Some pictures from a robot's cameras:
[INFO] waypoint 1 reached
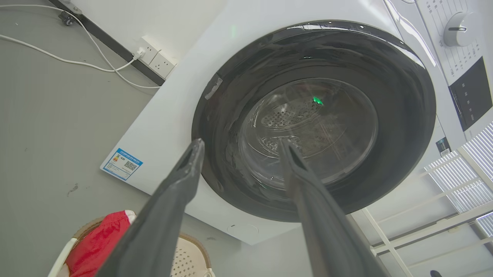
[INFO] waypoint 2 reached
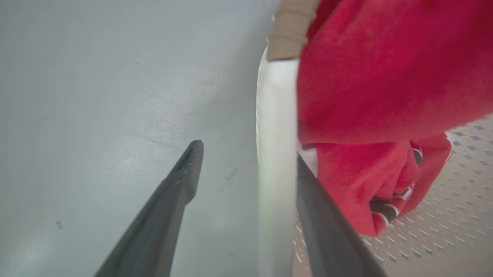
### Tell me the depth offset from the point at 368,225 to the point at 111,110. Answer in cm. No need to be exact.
9

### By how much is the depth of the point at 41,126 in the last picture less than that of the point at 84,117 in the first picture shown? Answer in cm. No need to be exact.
38

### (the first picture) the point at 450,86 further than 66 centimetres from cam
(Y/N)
N

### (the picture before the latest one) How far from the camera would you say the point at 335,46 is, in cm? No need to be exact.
30

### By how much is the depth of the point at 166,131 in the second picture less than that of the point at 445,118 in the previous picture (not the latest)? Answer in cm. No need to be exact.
21

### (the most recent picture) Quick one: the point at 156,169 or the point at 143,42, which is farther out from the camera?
point at 156,169

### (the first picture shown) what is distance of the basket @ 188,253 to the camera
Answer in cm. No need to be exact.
46

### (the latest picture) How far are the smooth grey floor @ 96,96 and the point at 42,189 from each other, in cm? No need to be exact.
14

